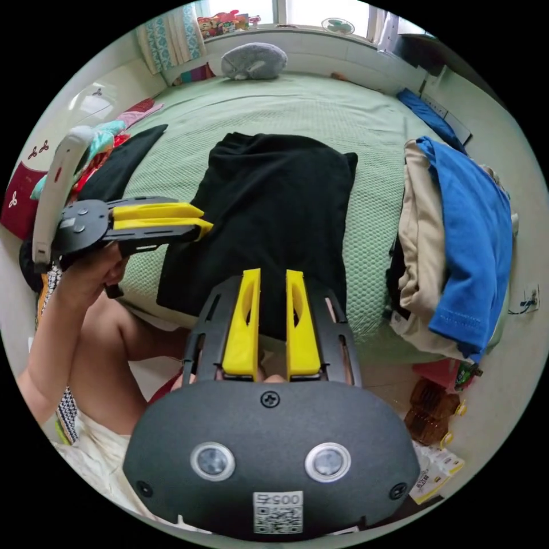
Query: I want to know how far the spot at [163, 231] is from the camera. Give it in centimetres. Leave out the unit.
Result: 13.9
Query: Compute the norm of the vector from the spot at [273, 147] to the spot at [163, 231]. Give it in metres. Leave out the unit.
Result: 0.208
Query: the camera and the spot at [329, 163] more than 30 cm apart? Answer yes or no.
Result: No
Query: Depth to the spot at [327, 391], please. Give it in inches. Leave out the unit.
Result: 1.8
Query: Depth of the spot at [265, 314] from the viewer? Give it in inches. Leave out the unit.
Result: 7.1
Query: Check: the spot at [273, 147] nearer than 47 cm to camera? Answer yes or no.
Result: Yes
